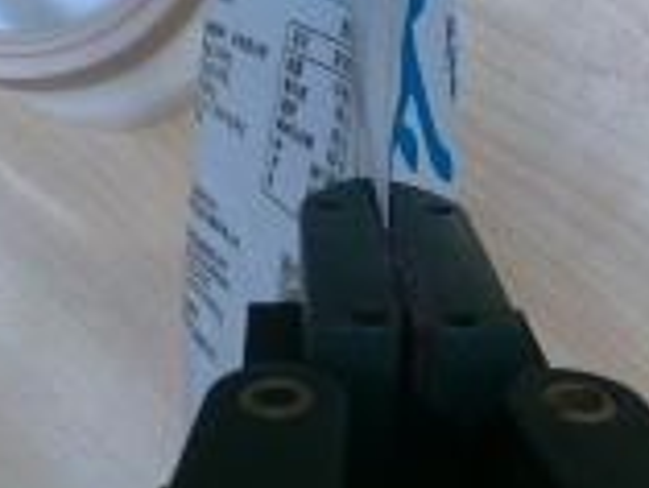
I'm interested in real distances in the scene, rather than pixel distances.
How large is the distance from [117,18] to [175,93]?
72 mm

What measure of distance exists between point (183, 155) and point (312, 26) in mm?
128

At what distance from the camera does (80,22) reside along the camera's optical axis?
17.4 centimetres

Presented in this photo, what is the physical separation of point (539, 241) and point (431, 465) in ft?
0.638

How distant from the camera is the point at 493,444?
7.8 centimetres

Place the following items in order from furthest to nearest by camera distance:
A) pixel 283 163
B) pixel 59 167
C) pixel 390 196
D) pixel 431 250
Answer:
1. pixel 59 167
2. pixel 283 163
3. pixel 390 196
4. pixel 431 250

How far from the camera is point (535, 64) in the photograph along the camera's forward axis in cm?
26.7

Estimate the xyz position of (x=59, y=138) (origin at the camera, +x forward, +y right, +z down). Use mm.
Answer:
(264, -79, -31)

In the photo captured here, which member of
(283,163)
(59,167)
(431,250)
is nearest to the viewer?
(431,250)

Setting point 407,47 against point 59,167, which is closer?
point 407,47

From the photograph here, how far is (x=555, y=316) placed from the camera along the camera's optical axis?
270 mm

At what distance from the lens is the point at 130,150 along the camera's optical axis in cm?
26.5

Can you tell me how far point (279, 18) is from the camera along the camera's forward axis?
0.485 feet

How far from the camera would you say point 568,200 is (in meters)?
0.269

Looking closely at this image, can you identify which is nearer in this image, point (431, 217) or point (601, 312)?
point (431, 217)

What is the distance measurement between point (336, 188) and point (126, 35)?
0.069 metres

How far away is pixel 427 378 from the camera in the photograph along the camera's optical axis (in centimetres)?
8.1

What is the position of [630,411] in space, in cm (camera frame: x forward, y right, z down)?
(7.4, 2.5, 1.4)

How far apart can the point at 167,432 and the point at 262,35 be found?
6.01 inches

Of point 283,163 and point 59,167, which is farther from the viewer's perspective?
point 59,167

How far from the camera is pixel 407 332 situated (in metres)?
0.085

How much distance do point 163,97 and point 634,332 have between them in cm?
15.4

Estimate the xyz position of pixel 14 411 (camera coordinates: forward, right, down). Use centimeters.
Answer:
(26.6, -9.3, 5.0)
